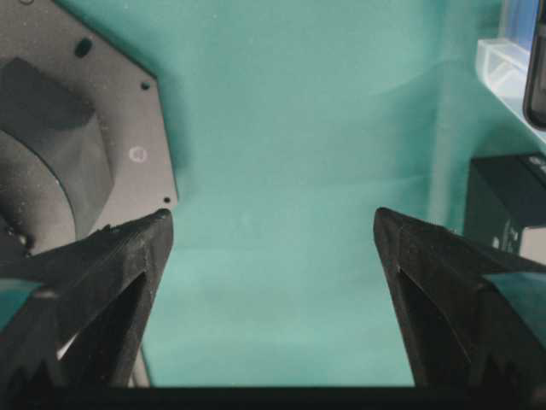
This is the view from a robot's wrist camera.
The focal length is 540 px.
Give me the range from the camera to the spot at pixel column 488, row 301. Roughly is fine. 0.09 m
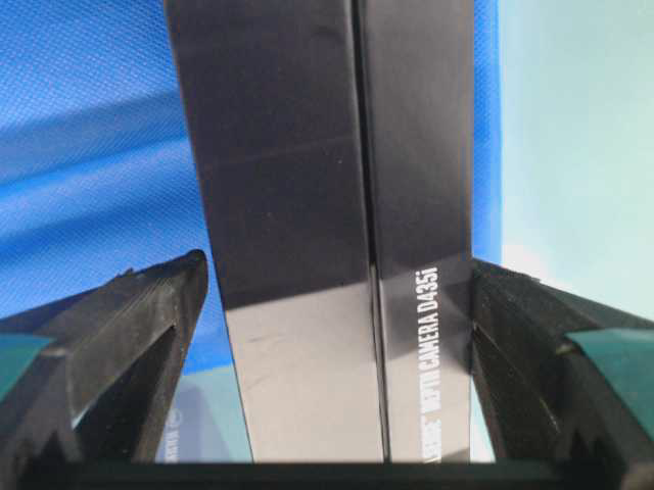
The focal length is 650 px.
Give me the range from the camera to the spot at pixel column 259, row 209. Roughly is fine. 0.12 m
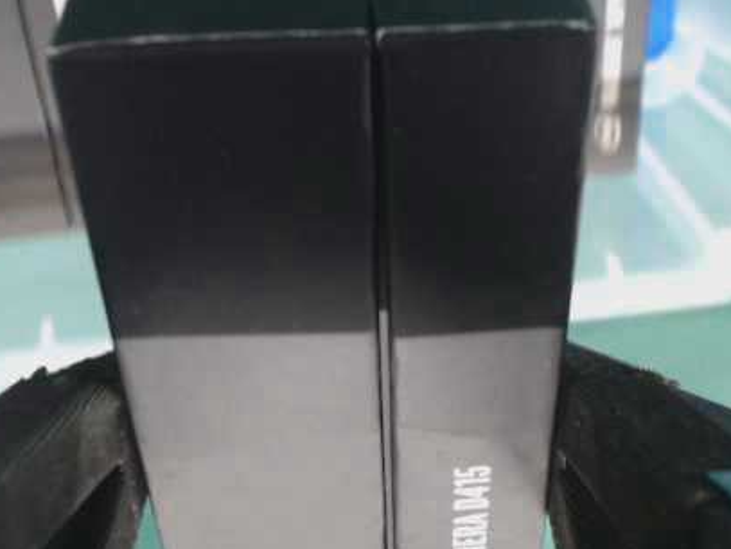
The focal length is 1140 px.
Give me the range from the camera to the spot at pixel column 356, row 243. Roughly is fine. 0.13 m
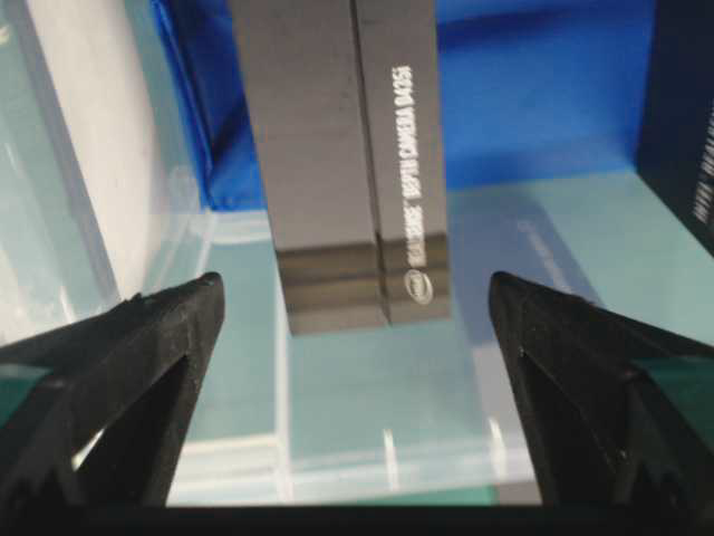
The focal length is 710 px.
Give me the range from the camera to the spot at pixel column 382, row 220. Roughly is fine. 0.21 m
